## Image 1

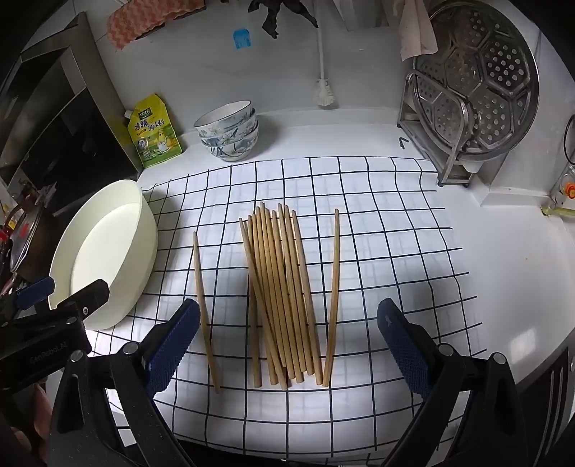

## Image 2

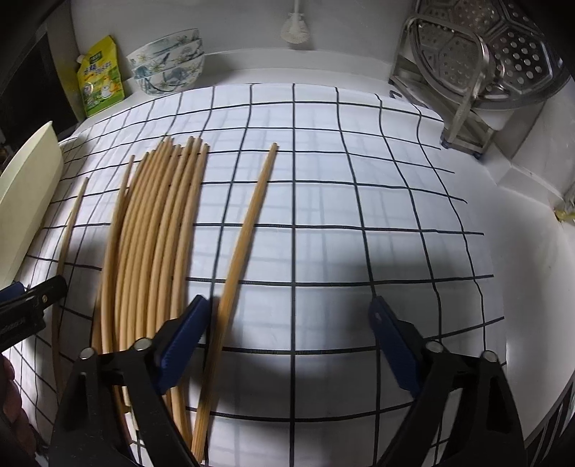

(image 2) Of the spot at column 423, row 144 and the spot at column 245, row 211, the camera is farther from the spot at column 423, row 144.
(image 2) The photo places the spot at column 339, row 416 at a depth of 8.9 centimeters.
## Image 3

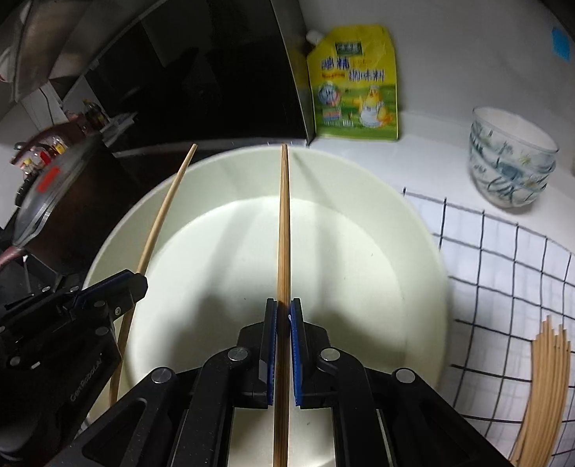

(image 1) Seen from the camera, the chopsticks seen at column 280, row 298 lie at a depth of 26.2 centimeters.
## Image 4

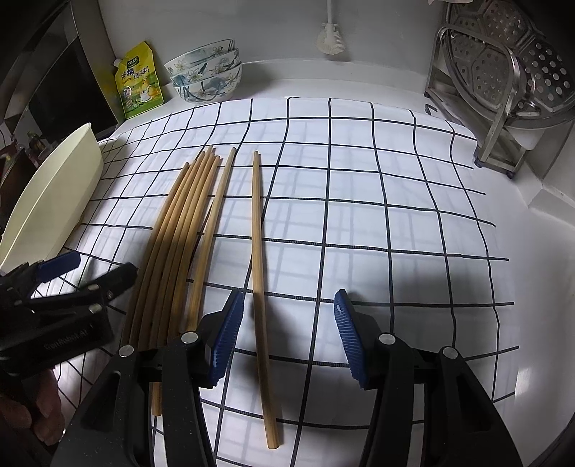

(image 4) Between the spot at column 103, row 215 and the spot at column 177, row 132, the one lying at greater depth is the spot at column 177, row 132.
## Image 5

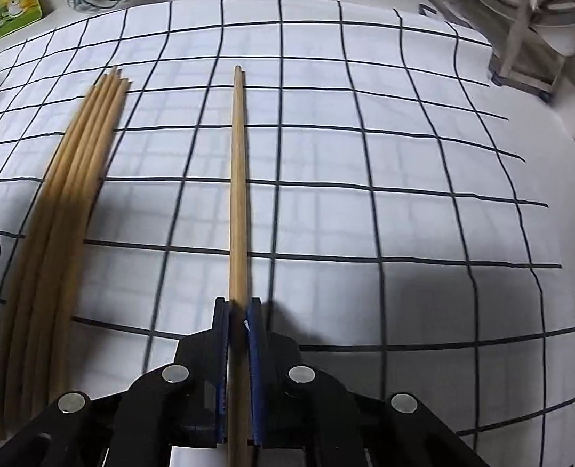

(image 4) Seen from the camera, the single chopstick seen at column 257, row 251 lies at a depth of 15.0 centimeters.
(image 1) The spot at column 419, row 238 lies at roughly 27.9 centimeters from the camera.
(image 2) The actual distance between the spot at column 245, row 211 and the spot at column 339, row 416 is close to 14.1 centimeters.
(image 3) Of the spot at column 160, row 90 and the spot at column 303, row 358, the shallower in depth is the spot at column 303, row 358.
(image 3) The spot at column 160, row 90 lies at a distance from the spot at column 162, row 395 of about 48.1 centimeters.
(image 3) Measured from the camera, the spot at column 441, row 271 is 11.2 centimeters away.
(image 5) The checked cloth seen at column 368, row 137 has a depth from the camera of 17.7 centimeters.
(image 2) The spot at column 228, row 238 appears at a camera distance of 13.8 centimeters.
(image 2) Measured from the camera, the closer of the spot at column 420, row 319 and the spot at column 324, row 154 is the spot at column 420, row 319.
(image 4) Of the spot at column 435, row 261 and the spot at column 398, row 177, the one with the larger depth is the spot at column 398, row 177.
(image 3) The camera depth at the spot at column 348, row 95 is 29.5 centimeters.
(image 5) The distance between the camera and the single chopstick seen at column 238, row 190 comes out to 15.4 centimeters.
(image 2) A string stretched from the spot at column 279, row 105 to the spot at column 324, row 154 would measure 8.8 centimeters.
